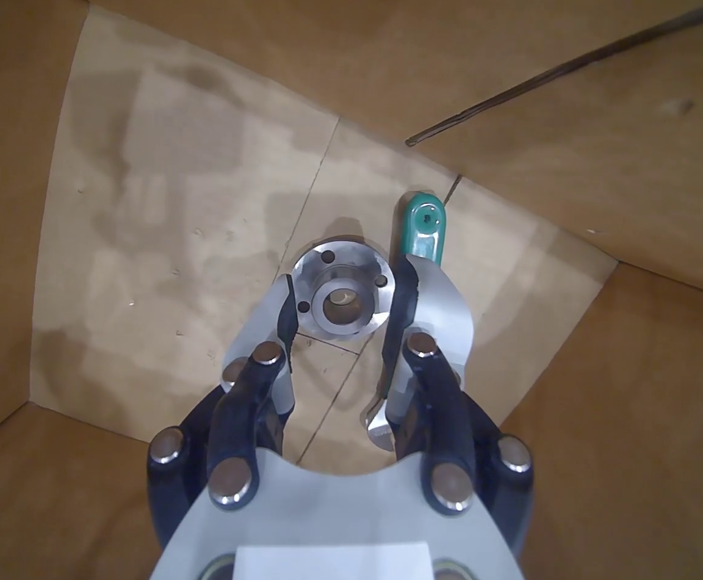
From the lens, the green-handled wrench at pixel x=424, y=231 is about 139 mm away.
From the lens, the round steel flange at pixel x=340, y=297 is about 147 mm away.
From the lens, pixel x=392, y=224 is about 146 mm away.
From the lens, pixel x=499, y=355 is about 175 mm away.
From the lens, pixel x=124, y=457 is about 171 mm away.
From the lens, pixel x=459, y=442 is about 66 mm away.
